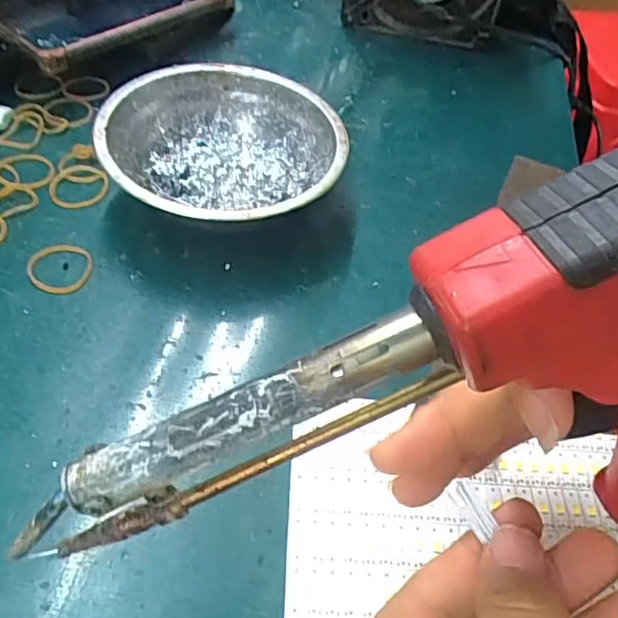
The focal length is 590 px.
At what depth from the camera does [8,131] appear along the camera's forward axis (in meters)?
0.34

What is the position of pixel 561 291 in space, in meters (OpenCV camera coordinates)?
(0.046, -0.003, 0.107)

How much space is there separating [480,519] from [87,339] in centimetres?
18.2

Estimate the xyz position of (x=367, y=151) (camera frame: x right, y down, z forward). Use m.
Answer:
(0.037, -0.100, 0.371)

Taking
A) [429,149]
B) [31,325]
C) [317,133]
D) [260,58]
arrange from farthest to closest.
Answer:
[260,58]
[429,149]
[317,133]
[31,325]

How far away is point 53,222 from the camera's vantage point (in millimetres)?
305

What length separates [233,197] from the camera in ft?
1.02

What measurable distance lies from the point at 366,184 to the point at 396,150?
0.146ft

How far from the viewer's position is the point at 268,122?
1.155 ft

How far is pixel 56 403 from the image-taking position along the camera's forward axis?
0.24 meters

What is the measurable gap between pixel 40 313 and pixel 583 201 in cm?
23.6

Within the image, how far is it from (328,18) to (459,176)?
0.660 ft

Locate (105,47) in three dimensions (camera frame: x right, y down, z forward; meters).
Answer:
(-0.129, -0.166, 0.372)

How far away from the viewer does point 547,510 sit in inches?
7.07

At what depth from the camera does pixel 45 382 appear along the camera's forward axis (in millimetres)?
247

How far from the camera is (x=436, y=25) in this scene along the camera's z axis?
1.490 feet

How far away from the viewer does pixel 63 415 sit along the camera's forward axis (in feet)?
0.78

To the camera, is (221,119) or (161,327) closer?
(161,327)

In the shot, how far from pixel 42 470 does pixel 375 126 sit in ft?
0.94

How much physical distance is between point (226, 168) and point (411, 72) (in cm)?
21.3

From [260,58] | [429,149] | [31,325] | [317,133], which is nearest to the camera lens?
[31,325]

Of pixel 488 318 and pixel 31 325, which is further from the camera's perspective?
pixel 31 325

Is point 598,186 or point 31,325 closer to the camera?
point 598,186
